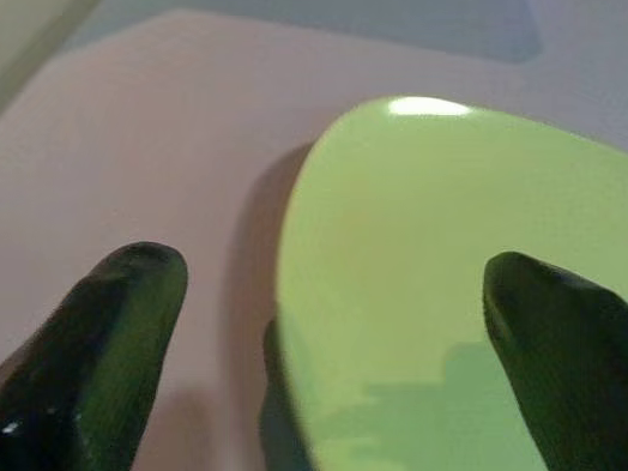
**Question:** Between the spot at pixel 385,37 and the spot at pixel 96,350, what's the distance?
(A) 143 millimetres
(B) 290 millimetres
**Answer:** B

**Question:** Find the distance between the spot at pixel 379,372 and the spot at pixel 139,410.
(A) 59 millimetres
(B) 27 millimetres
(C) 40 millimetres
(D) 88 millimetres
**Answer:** D

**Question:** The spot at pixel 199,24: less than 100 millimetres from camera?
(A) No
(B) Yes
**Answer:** A

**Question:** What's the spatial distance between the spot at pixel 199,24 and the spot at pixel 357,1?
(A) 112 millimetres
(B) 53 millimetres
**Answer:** A

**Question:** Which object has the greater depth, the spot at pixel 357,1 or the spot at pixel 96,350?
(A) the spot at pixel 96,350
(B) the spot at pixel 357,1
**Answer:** B

